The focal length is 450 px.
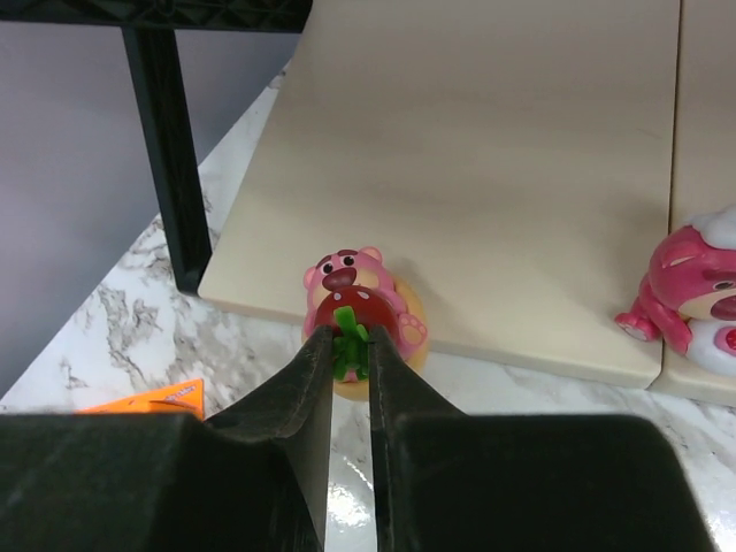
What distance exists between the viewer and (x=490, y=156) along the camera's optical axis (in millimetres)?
232

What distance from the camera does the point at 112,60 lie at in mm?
290

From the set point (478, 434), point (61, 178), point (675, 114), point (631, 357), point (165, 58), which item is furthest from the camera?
point (61, 178)

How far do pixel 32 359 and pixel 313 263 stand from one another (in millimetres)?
244

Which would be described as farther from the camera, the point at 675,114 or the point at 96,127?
the point at 96,127

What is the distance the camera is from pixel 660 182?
0.200 m

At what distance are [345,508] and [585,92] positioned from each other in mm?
240

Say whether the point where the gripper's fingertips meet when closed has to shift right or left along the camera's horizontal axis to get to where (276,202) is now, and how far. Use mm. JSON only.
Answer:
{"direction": "left", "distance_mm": 49}

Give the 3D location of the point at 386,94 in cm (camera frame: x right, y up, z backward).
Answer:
(1.0, 11.0, -27.1)

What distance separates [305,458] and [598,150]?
20.6cm

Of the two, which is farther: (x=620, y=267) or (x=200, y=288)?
(x=200, y=288)

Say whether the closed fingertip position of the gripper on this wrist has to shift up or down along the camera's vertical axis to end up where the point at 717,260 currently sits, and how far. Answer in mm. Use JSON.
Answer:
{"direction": "up", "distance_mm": 25}

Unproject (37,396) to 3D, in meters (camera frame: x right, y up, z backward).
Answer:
(-0.230, -0.081, -0.307)

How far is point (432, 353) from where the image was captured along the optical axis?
0.755ft

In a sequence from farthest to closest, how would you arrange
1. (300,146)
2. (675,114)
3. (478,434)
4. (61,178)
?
(61,178)
(300,146)
(675,114)
(478,434)

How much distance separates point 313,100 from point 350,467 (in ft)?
0.719

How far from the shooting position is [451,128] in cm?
24.7

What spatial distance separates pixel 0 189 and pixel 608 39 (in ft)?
1.212

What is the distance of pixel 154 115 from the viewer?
236 millimetres

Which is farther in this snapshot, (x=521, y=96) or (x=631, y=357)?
(x=521, y=96)

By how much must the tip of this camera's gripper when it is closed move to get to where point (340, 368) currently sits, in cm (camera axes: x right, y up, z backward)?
(-0.4, -0.9, 0.4)

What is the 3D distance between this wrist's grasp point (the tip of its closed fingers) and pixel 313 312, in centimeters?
3.2

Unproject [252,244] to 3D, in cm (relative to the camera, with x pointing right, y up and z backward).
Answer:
(-6.8, 1.9, -25.8)

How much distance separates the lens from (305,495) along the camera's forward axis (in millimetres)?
76

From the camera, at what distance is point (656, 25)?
0.230 m

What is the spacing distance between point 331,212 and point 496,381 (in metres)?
0.123

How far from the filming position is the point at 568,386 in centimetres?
20.5
